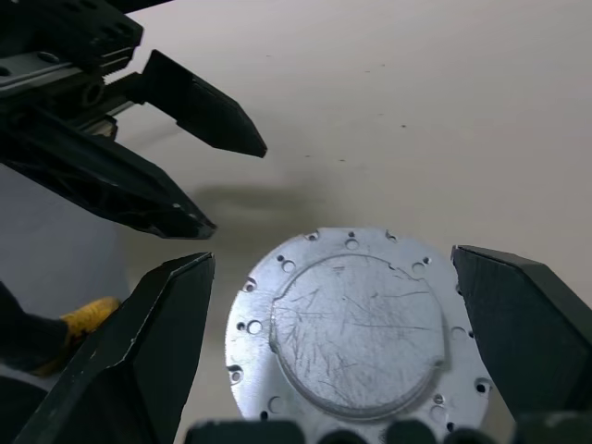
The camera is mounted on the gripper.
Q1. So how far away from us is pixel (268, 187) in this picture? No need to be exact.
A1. 226 mm

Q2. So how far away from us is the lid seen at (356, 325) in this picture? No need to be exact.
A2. 119 mm

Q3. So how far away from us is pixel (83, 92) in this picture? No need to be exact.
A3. 138 mm

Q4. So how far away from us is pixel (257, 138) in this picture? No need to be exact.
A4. 197 mm

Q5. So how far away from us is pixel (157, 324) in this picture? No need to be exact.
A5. 65 mm

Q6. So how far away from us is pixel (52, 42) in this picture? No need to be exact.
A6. 126 mm

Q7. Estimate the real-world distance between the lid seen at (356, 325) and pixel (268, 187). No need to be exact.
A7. 125 mm

